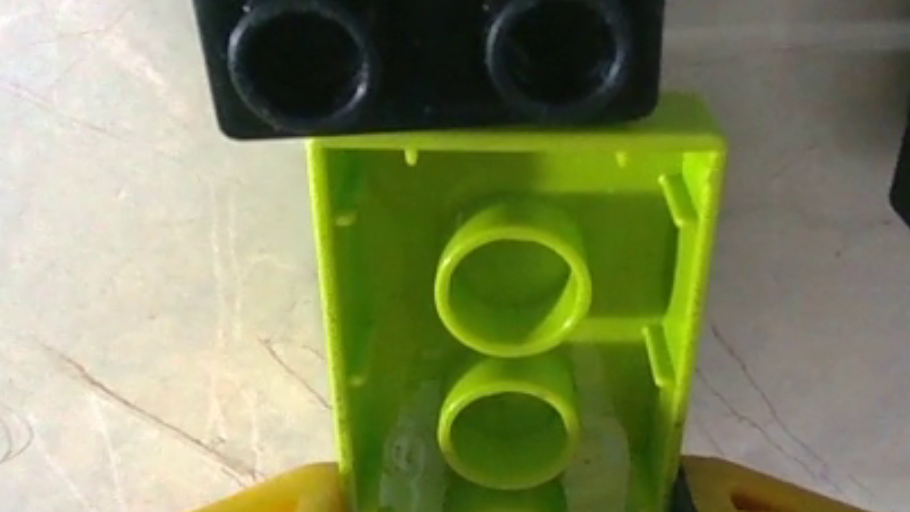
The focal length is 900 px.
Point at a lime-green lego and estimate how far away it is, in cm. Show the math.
Pixel: (517, 269)
Edge pixels: (338, 411), (689, 376)
Span in the image = sqrt((689 - 338)**2 + (411 - 376)**2) = 353 px
Actual span ~ 3.1 cm
Distance from the camera = focal length * actual span / span in the image = 900 * 3.1 / 353 = 7.9 cm
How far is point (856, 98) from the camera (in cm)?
8.6
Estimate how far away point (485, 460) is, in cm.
8.4
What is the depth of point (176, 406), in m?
0.100
